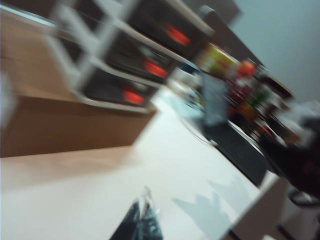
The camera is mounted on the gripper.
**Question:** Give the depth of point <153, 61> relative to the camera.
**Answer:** ~30.5 cm

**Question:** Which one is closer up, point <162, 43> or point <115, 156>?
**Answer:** Point <162, 43>

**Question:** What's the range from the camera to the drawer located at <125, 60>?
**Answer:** ~27.9 cm

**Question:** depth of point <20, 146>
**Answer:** ~27.0 cm

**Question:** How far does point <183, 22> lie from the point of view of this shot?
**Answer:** ~29.0 cm

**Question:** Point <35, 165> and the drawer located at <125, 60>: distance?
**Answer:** ~17.4 cm

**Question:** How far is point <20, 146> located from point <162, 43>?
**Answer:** ~21.4 cm

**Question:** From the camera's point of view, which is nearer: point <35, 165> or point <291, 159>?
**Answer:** Point <35, 165>

